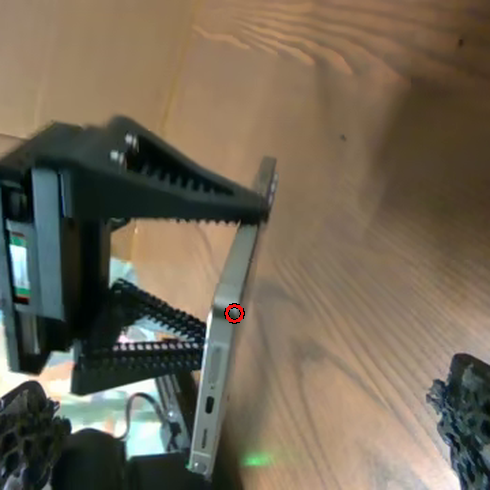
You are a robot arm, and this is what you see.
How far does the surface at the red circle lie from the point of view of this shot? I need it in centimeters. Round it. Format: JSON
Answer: {"answer_cm": 13}
